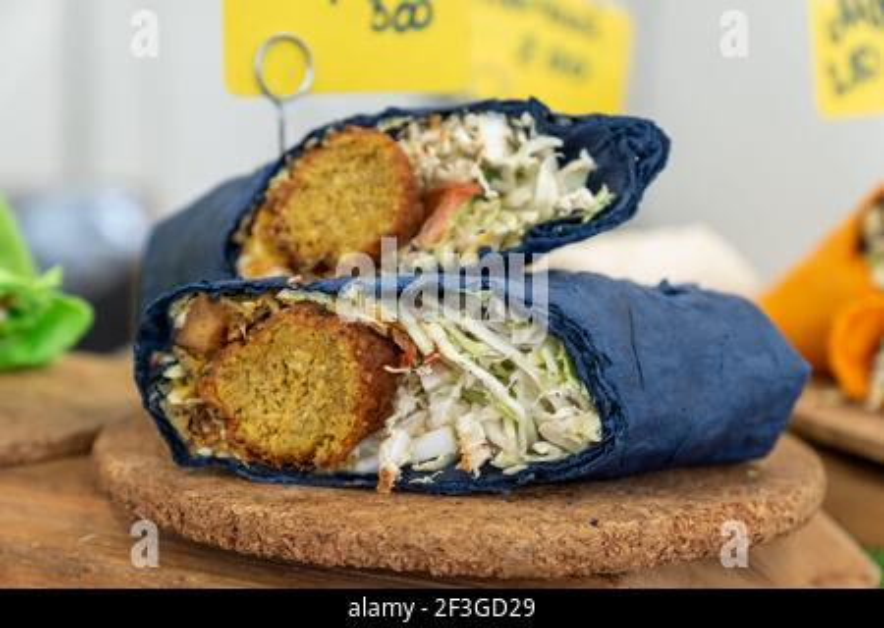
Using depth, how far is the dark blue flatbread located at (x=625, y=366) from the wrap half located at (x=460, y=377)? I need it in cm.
4.0cm
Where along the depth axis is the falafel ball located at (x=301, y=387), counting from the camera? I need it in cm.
46.3cm
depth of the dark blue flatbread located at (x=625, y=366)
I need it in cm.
45.3cm
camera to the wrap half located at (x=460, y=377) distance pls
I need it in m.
0.467m
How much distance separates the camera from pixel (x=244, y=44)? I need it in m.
0.514m
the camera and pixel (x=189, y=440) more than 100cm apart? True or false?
false
